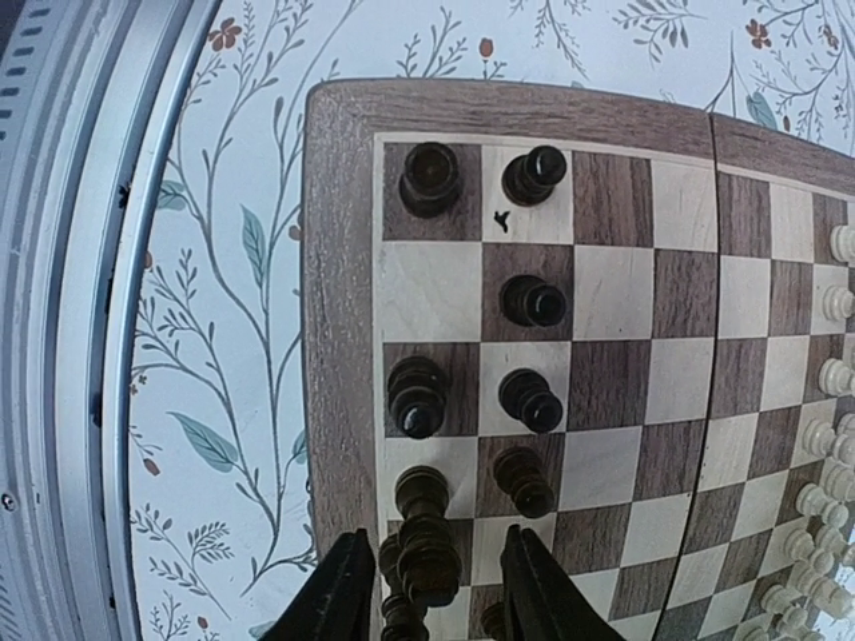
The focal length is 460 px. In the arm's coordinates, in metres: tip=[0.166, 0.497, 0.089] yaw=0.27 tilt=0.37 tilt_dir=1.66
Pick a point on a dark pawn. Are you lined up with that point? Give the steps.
Dark pawn: pixel (532, 174)
Spot straight below the gripper: (432, 529)
Offset right in the picture ~ 0.028 m
Offset up in the picture ~ 0.087 m
Picture right, in the arm's axes = (cos(yaw), sin(yaw)) = (cos(0.27), sin(0.27)) = (0.964, 0.267)
Picture up, in the arm's axes = (-sin(yaw), cos(yaw)) = (-0.267, 0.964)
Move = offset right * picture right + offset up * picture up = 0.028 * (0.964, 0.267) + 0.087 * (-0.267, 0.964) = (0.004, 0.091) m
Target = tip + move = (0.166, 0.497) + (0.004, 0.091) = (0.170, 0.588) m
Distance to move = sqrt(0.004**2 + 0.091**2) = 0.091 m
Lined up (within 0.02 m)? 0.091 >= 0.02, so no
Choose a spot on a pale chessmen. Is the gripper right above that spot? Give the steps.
Pale chessmen: pixel (799, 540)
Spot straight below the gripper: (432, 529)
Offset right in the picture ~ 0.179 m
Offset up in the picture ~ -0.066 m
Picture right, in the arm's axes = (cos(yaw), sin(yaw)) = (cos(0.27), sin(0.27)) = (0.964, 0.267)
Picture up, in the arm's axes = (-sin(yaw), cos(yaw)) = (-0.267, 0.964)
Move = offset right * picture right + offset up * picture up = 0.179 * (0.964, 0.267) + (-0.066) * (-0.267, 0.964) = (0.190, -0.016) m
Target = tip + move = (0.166, 0.497) + (0.190, -0.016) = (0.356, 0.481) m
Distance to move = sqrt(0.190**2 + (-0.016)**2) = 0.191 m
Lined up (within 0.02 m)? 0.191 >= 0.02, so no
